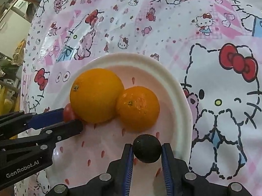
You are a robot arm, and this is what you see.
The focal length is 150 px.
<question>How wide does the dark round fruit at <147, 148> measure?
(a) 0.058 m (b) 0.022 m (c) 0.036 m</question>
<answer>b</answer>
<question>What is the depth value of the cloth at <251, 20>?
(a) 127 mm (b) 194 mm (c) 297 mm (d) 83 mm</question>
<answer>a</answer>
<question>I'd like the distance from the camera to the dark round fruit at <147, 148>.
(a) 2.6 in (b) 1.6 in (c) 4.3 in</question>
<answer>c</answer>
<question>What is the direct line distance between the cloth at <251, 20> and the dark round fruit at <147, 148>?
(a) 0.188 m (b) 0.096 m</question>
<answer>a</answer>
